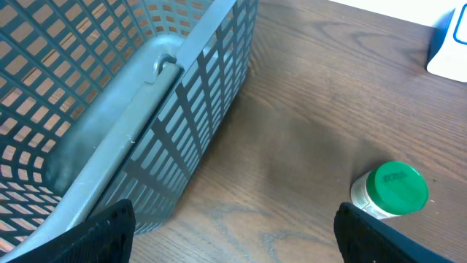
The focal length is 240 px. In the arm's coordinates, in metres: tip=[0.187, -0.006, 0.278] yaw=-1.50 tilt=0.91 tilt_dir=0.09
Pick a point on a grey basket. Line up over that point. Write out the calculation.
Grey basket: pixel (74, 165)
Spot straight below the gripper: (237, 239)
Offset right in the picture ≈ -0.276 m
Offset up in the picture ≈ 0.110 m
Picture right, in the arm's axes = (cos(yaw), sin(yaw)) = (cos(-1.50), sin(-1.50)) = (0.071, -0.997)
Picture up, in the arm's axes = (-sin(yaw), cos(yaw)) = (0.997, 0.071)
Move = offset right × picture right + offset up × picture up = -0.276 × (0.071, -0.997) + 0.110 × (0.997, 0.071) = (0.090, 0.283) m
New position = tip + move = (0.187, -0.006) + (0.090, 0.283) = (0.277, 0.277) m
Length of the move = √(0.090² + 0.283²) = 0.297 m
Lined up already (within 0.02 m)? 0.297 ≥ 0.02, so no
